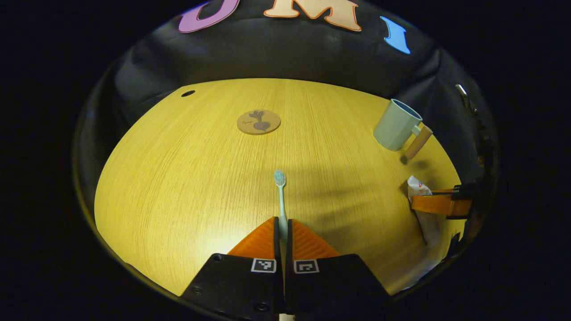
The point at (306, 148) appears at a camera distance of 23.0 centimeters.
The distance from the camera to the point at (175, 234) exceeds that to the point at (289, 253) by 3.5 centimeters.
The distance between the camera and the point at (380, 221) comes out to 15.4 centimeters.
Relative to the camera, the point at (333, 69) sits at a depth of 40.6 centimeters.
The depth of the point at (283, 139) is 24.0 centimeters.
